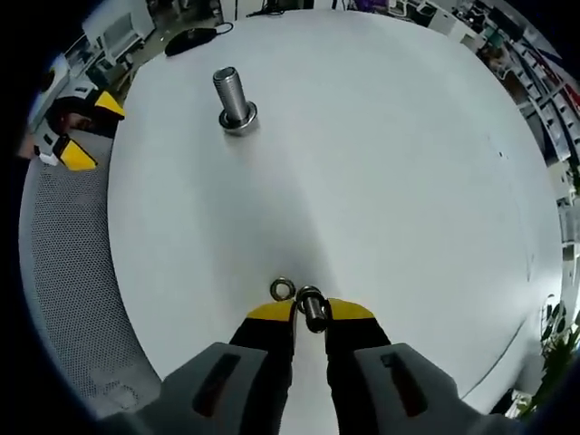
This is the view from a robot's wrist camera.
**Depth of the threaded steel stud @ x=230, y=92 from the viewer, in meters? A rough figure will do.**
0.12 meters

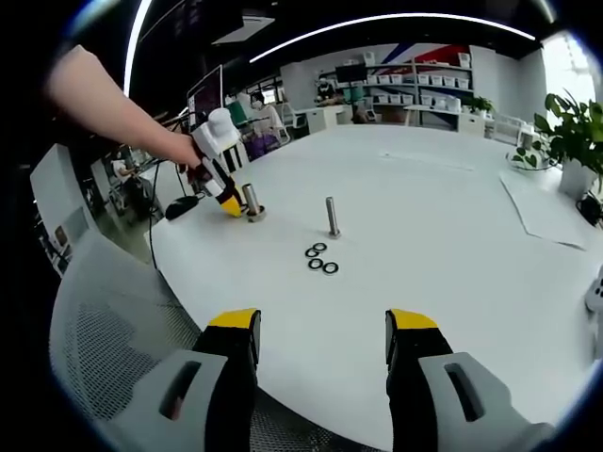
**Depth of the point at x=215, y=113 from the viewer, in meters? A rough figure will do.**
0.26 meters

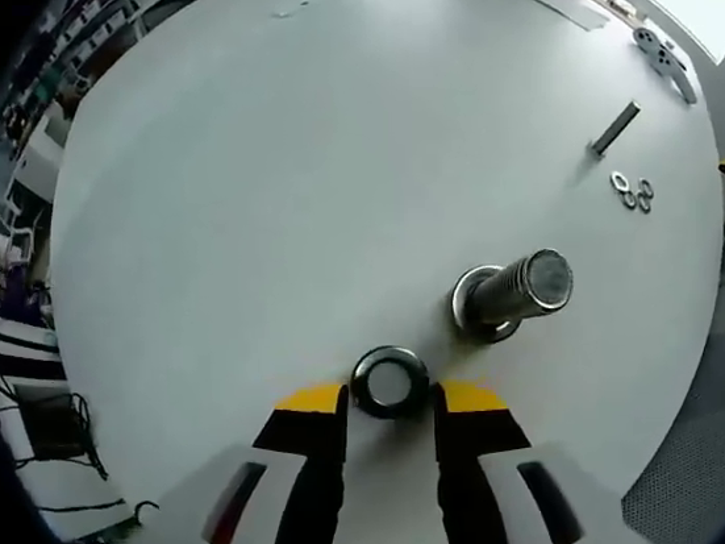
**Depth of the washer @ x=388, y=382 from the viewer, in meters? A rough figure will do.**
0.12 meters

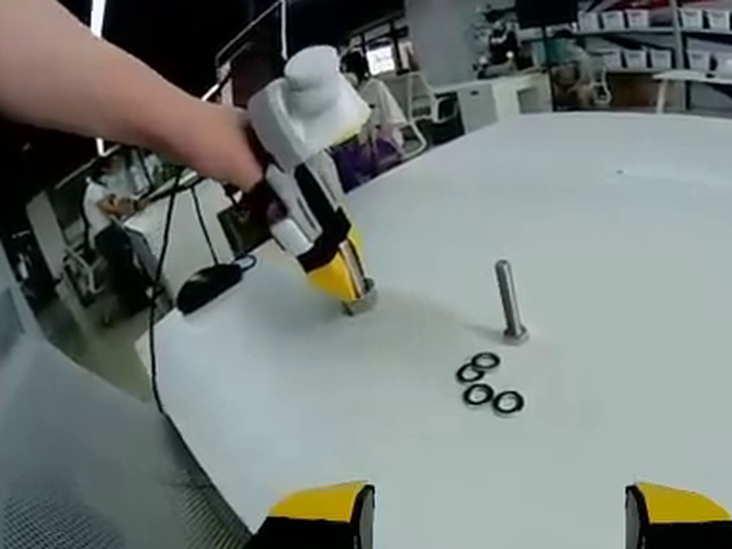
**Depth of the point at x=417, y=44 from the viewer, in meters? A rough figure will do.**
5.47 meters

